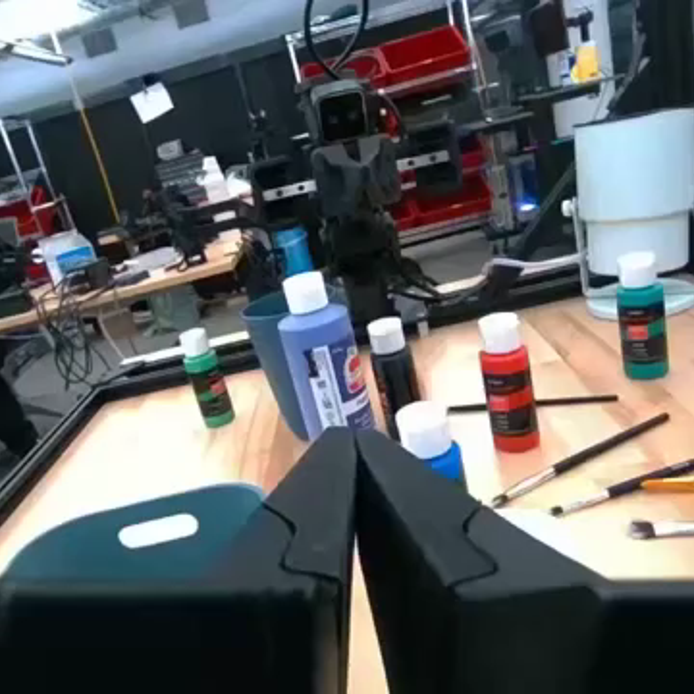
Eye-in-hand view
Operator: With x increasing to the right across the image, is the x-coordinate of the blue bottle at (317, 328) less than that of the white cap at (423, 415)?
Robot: Yes
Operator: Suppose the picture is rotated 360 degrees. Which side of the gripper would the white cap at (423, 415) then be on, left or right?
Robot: Right
